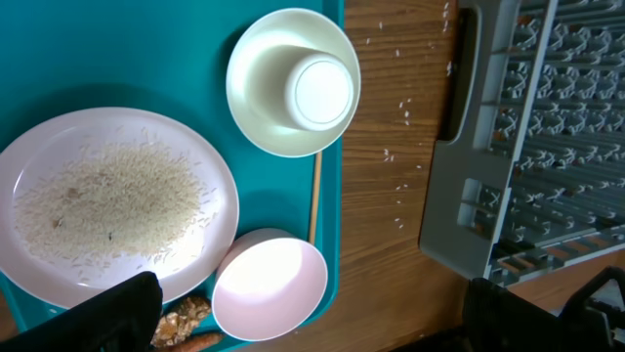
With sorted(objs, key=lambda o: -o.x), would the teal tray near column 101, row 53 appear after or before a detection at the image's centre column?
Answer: after
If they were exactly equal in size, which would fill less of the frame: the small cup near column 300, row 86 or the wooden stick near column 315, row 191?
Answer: the wooden stick
